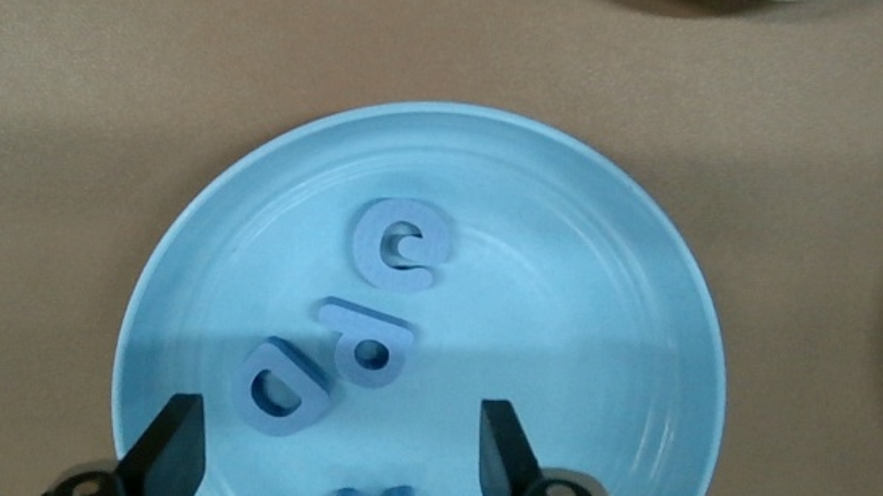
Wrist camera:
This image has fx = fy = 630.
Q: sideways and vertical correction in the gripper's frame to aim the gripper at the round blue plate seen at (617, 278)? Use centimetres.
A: right 9.1 centimetres; up 3.2 centimetres
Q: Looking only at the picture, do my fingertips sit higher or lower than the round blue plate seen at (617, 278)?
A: lower
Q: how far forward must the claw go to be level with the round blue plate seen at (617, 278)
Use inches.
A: 2.1 inches
